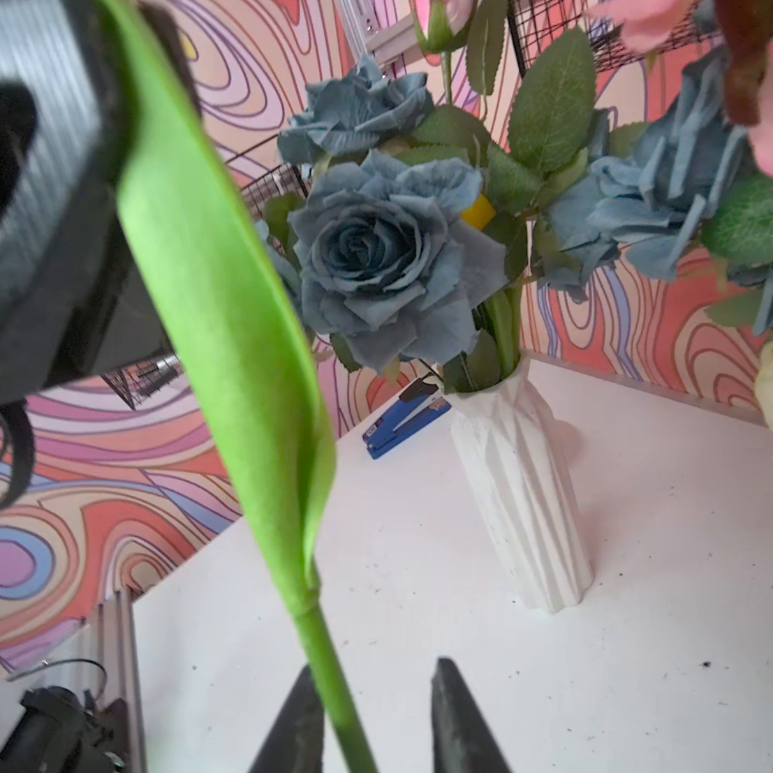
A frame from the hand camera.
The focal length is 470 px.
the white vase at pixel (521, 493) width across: 7.7 centimeters
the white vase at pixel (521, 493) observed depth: 36.6 centimeters
